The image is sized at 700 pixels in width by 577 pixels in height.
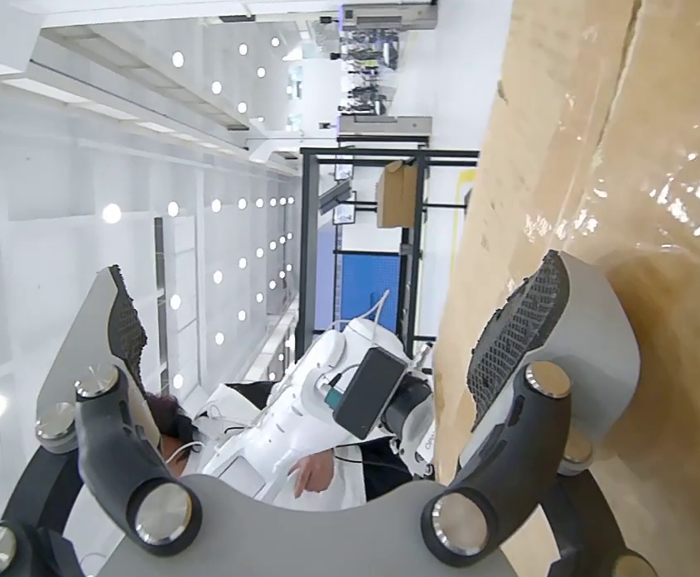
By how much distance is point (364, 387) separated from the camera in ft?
1.00

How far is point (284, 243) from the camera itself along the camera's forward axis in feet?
21.10

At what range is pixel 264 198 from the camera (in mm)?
6301

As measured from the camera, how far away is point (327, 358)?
0.46m

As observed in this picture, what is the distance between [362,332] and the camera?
1.535ft

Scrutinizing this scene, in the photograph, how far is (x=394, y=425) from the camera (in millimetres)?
376

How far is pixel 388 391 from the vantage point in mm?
304

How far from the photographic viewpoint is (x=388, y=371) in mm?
304

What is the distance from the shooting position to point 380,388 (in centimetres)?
30.4
